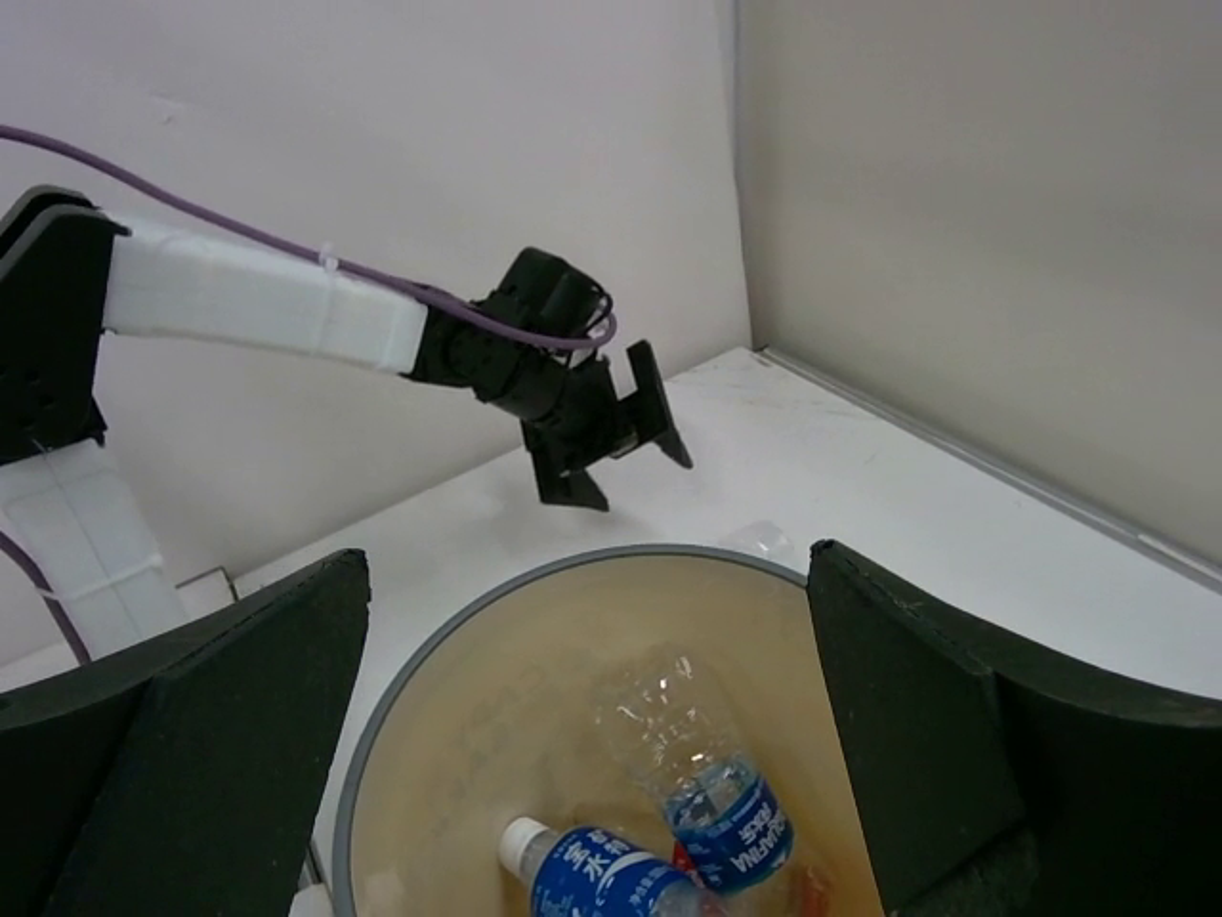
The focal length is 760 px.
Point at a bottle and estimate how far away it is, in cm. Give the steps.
Pixel: (669, 726)
Edges: (664, 813), (751, 761)
Apparent size = sqrt((751 - 664)^2 + (813 - 761)^2) = 101 px
True size ≈ 5.3 cm
Distance = focal length * true size / apparent size = 760 * 5.3 / 101 = 39.9 cm
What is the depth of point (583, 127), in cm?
81.6
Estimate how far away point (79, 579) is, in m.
0.39
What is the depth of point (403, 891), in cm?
32.7
